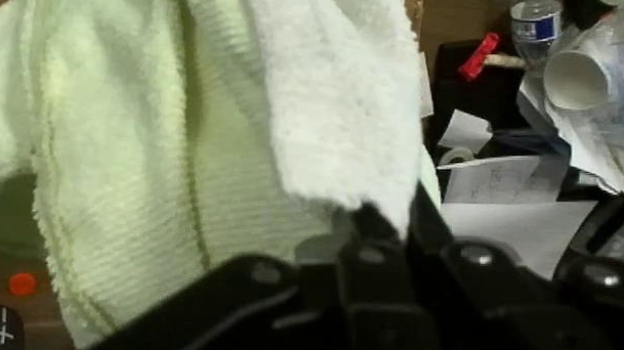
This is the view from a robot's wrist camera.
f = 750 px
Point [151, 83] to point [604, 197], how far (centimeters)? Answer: about 116.4 cm
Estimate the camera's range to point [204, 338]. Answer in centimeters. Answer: about 10.5 cm
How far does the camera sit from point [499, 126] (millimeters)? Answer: about 1110 mm
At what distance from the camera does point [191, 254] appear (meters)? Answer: about 0.163 m
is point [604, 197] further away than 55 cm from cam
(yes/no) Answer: yes
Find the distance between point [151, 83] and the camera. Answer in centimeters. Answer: about 16.5 cm
